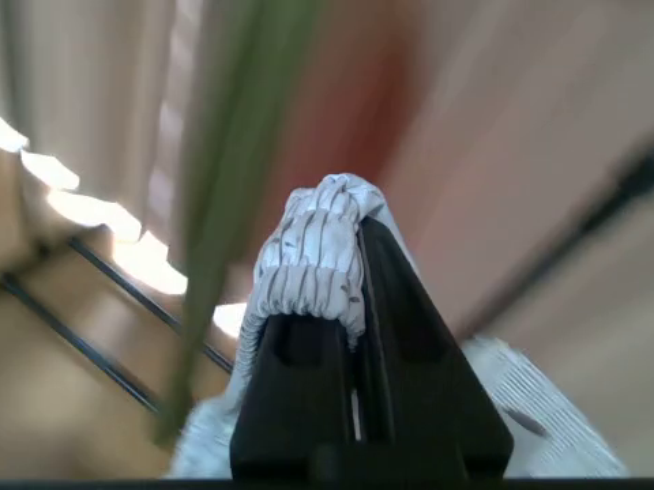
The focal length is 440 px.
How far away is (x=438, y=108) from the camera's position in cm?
56.5

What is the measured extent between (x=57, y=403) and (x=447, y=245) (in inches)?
28.71

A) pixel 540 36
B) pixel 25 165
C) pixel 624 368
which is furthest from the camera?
pixel 25 165

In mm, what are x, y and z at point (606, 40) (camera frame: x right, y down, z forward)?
(288, -212, 459)

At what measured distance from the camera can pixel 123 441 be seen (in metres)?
0.762

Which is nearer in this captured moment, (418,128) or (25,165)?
(418,128)

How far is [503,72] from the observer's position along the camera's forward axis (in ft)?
1.685

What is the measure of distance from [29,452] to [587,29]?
3.226 feet

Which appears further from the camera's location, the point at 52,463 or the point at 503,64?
the point at 52,463

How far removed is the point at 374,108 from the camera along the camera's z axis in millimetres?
591

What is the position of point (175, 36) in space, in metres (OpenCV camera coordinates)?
(-0.224, -0.308, 0.637)

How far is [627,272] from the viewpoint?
0.595 meters

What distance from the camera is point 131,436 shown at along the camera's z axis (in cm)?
77.1

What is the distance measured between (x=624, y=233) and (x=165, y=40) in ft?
2.258

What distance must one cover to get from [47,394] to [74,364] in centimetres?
6.8

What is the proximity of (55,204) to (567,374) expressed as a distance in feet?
3.656

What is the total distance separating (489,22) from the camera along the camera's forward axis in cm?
48.8

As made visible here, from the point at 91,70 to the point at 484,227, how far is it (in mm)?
717

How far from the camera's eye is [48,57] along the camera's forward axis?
2.590ft

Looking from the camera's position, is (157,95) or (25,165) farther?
(25,165)

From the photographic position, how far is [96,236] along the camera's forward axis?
0.992 meters

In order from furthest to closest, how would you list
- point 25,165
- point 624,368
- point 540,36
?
point 25,165 → point 624,368 → point 540,36

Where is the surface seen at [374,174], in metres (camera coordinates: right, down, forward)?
(0.069, -0.103, 0.653)
